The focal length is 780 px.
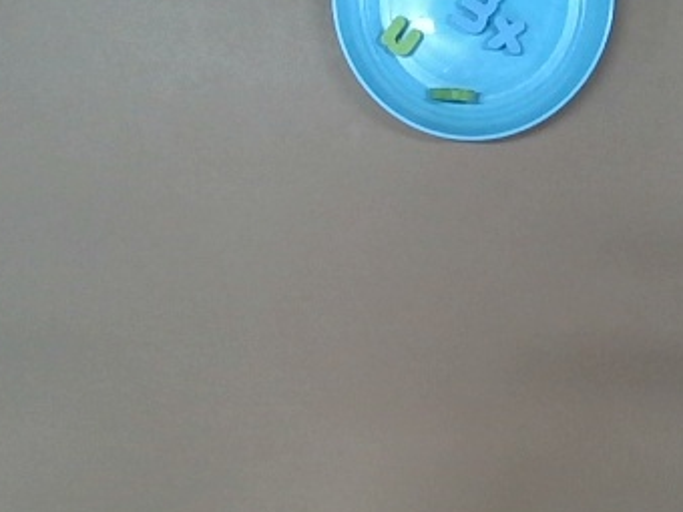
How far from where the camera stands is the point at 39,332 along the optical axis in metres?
0.680

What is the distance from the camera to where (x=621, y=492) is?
2.017 feet

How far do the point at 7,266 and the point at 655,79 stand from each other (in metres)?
0.533

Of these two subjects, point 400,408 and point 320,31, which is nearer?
point 320,31

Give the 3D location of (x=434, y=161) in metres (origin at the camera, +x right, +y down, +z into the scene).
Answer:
(0.073, -0.072, 0.597)

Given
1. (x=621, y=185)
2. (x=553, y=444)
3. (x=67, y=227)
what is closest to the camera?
(x=621, y=185)

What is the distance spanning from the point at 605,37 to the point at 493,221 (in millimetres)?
158

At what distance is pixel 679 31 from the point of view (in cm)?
54.8

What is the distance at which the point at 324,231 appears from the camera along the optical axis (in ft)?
2.041

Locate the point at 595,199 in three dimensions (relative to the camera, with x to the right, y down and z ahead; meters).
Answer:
(0.195, -0.044, 0.579)

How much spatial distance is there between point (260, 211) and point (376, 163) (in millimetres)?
100

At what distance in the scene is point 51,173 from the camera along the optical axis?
0.654 m

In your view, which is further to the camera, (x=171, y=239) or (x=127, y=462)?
(x=127, y=462)

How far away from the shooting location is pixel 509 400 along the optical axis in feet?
2.028

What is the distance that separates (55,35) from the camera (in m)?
0.635

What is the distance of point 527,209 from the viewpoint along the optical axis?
1.935 feet

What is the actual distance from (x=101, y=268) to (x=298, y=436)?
20.9 cm

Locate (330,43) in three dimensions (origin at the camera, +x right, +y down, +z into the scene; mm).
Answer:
(-6, -159, 597)

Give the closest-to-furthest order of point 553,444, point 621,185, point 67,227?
point 621,185 < point 553,444 < point 67,227

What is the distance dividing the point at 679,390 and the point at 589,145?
0.692ft

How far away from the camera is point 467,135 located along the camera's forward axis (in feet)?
1.853

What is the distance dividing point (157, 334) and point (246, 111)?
0.196m
